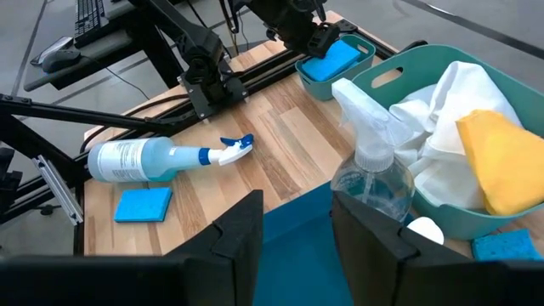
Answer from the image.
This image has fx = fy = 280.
Laying a cloth over one half of the frame, left or right, which half leaves the part of the yellow cloth at <502, 157> uncovered?
=> left
If you swept your gaze across the photo from one side edge to the other, which edge, right or left, should you start from to reach the white cloth at <442, 110> as early as possible?
=> right
